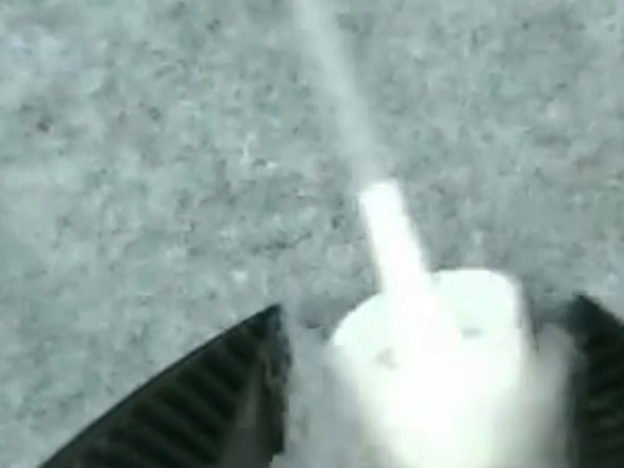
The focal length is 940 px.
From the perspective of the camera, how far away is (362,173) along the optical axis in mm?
125

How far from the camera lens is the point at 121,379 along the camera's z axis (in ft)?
0.442

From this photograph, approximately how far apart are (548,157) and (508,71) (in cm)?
1.3

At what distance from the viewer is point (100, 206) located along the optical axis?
0.127 metres

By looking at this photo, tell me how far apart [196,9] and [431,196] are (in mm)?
40

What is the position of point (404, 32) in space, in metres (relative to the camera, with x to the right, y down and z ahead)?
(0.012, -0.026, 0.120)

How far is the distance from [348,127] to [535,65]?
0.026 m

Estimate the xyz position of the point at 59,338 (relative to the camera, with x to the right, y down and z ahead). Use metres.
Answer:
(-0.035, 0.015, 0.133)

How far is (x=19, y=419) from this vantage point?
13.7cm

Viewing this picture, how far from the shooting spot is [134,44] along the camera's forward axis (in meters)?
0.121

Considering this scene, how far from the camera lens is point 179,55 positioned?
0.398ft

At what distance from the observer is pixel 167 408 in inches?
4.43

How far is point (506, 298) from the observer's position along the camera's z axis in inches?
4.74

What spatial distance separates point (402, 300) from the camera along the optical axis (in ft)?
0.416

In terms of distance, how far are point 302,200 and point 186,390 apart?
2.9cm

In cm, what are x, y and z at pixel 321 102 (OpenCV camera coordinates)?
(0.1, -1.7, 12.3)
